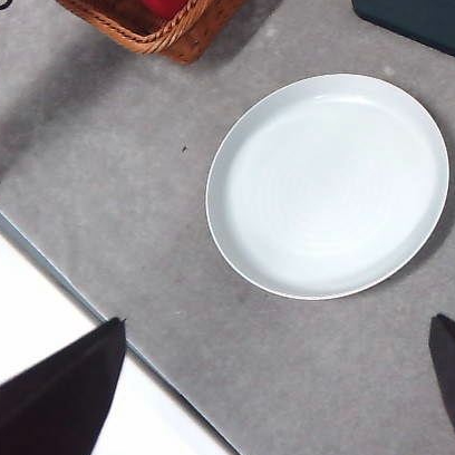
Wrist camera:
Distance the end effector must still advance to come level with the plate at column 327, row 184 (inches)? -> Approx. 10.5 inches
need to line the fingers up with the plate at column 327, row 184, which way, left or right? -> Right
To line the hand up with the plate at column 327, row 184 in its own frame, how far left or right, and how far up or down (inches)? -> Right by 1.5 inches, down by 1.9 inches
